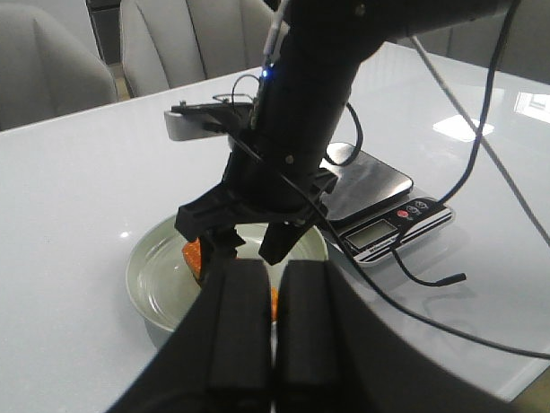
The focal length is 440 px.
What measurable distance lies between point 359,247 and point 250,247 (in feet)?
0.384

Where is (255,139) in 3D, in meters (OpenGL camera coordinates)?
(-0.014, 0.048, -0.310)

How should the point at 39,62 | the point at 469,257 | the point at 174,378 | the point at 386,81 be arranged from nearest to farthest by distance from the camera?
the point at 174,378
the point at 469,257
the point at 386,81
the point at 39,62

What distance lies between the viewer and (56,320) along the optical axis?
422mm

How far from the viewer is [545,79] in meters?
1.088

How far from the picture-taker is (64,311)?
0.430 meters

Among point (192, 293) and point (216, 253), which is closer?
point (216, 253)

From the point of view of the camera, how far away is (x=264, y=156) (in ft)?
1.011

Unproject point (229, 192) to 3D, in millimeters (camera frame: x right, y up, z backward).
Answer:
(-34, 10, -328)

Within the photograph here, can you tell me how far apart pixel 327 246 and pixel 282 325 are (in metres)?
0.377

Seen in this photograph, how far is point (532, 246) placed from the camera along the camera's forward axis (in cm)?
47.5

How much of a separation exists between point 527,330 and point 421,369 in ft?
1.257

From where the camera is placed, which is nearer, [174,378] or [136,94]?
[174,378]

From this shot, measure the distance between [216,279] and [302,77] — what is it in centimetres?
20.5

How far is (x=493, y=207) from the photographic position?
534mm

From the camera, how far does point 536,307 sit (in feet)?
1.345

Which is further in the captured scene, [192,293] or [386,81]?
[386,81]

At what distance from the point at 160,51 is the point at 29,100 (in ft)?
1.104

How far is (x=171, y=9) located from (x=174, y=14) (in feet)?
0.047

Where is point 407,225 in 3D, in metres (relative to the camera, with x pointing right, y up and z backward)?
(0.142, -0.020, -0.474)

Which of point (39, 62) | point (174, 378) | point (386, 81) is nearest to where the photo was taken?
point (174, 378)

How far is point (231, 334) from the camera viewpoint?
0.084m

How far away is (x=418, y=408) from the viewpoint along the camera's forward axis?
2.43 inches
